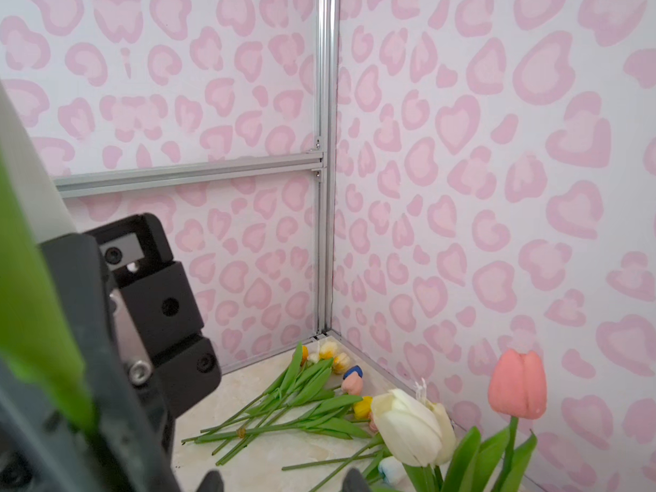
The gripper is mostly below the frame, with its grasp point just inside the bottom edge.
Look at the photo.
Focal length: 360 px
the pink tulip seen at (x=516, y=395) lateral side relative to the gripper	right
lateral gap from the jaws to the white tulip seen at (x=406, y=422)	right by 7.4 centimeters
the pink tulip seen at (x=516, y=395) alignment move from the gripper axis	right by 16.9 centimeters, down by 9.1 centimeters
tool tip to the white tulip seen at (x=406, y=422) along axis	8.9 centimeters
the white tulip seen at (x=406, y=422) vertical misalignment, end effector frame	down by 7.1 centimeters
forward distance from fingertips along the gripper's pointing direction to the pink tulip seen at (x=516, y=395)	13.0 centimeters
